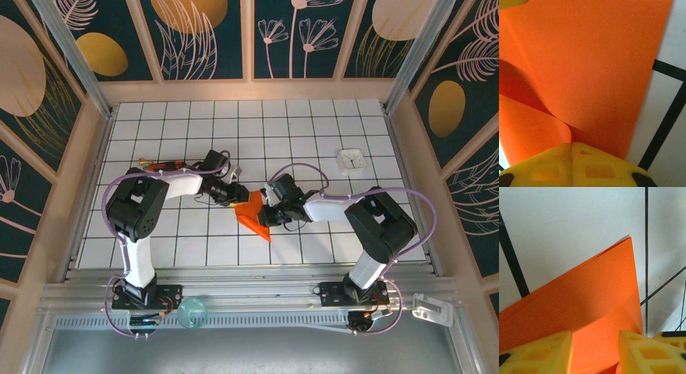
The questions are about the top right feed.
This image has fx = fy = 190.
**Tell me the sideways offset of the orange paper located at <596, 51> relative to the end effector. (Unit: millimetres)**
right: 11 millimetres

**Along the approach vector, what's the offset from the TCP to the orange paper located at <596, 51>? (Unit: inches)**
0.5 inches

